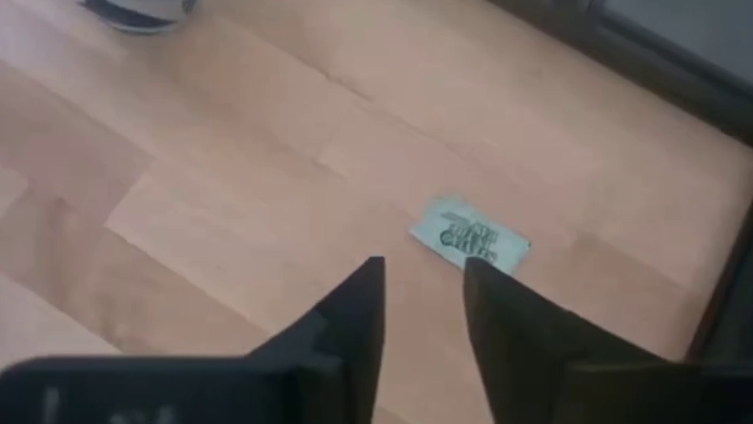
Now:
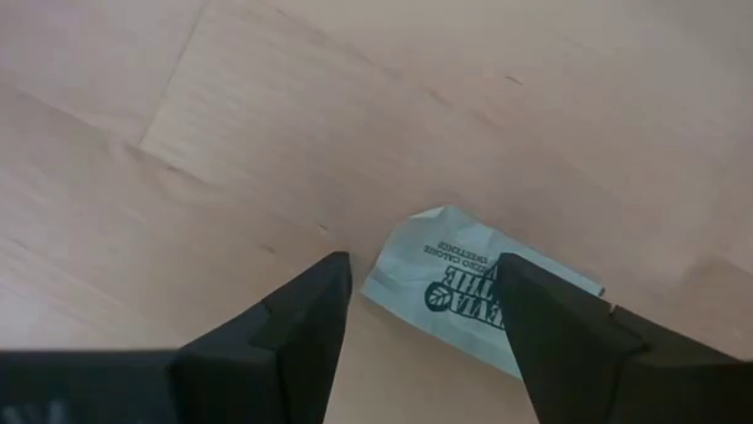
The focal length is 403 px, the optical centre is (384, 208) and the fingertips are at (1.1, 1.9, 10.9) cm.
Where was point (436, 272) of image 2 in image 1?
[445, 225]
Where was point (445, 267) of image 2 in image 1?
[450, 223]
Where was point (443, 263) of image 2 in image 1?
[448, 222]
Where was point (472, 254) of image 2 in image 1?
[463, 218]
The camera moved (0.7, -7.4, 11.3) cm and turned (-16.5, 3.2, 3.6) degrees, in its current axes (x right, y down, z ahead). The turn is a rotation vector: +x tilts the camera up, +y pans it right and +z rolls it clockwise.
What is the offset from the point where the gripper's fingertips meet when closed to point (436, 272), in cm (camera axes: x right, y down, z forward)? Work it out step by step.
Match in image 1: (445, 225)
Lens distortion: small
With the camera's turn undone = (445, 225) rotated by (16.5, -3.2, -3.6) degrees = (421, 104)
Parallax in y = 104 - 272 = -168 px
Pixels from centre = 104 - 208 = -104 px
Depth = (focal length * move down - pixels from centre * move ahead) / parallax = (403 * (-7.4) - (-104) * 11.3) / (-168) = (-2982.2 - (-1175.2)) / (-168) = -1807 / (-168) = 10.8 cm
Right of the camera = (x - centre x) * depth / focal length = (436 - 384) * 10.8 / 403 = 1.4 cm
Down from the camera = (y - centre y) * depth / focal length = (272 - 208) * 10.8 / 403 = 1.7 cm
Offset = (right, down, depth) - fingertips = (1.4, 1.7, 10.8) - (1.1, 1.9, 10.9) = (0.3, -0.2, -0.1) cm
If I closed now, would that point be between the fingertips? yes
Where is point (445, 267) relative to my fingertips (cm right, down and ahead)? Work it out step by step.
Match in image 1: (450, 223)
Lens distortion: small
With the camera's turn undone = (450, 223) rotated by (16.5, -3.2, -3.6) degrees = (426, 102)
Parallax in y = 102 - 267 = -165 px
Pixels from centre = 102 - 208 = -106 px
Depth = (focal length * move down - pixels from centre * move ahead) / parallax = (403 * (-7.4) - (-106) * 11.3) / (-165) = (-2982.2 - (-1197.8)) / (-165) = -1784.4 / (-165) = 10.8 cm
Right of the camera = (x - centre x) * depth / focal length = (445 - 384) * 10.8 / 403 = 1.6 cm
Down from the camera = (y - centre y) * depth / focal length = (267 - 208) * 10.8 / 403 = 1.6 cm
Offset = (right, down, depth) - fingertips = (1.6, 1.6, 10.8) - (1.1, 1.9, 10.9) = (0.5, -0.3, -0.1) cm
If I closed now, would that point be between the fingertips? yes
